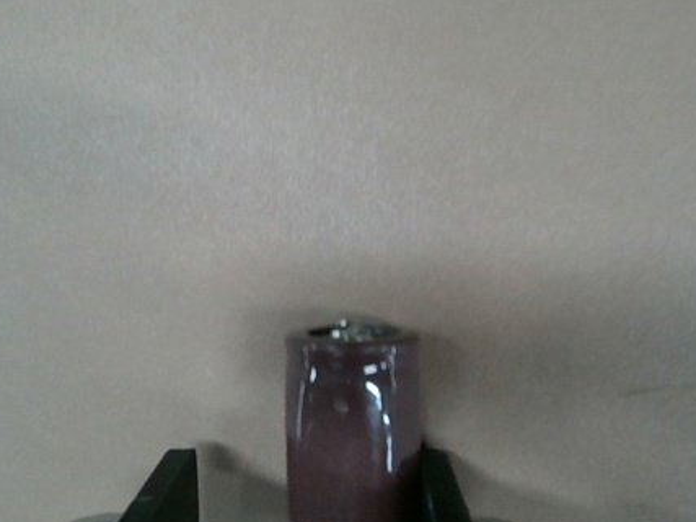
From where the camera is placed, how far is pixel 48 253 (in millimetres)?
168

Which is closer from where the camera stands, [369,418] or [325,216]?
[369,418]

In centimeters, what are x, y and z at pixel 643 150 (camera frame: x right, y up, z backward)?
(6.8, 2.5, -14.6)

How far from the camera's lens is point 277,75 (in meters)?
0.158

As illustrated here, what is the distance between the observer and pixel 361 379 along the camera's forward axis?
0.131m

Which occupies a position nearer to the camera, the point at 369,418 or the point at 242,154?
the point at 369,418

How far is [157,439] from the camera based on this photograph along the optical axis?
16.5 centimetres

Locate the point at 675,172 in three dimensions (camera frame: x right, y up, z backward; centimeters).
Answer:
(7.5, 2.0, -14.5)

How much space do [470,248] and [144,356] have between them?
0.289ft

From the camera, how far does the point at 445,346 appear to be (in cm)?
15.3

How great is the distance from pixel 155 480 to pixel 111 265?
5.7 cm

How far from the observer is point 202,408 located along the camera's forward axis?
162 mm

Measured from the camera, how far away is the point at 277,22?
0.516ft

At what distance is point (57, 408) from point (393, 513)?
0.095 metres

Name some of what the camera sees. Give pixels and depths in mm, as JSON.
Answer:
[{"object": "dark cylindrical capacitor", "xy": [351, 478], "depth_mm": 133}]

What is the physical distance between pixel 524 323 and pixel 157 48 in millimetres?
115

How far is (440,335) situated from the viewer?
153 mm
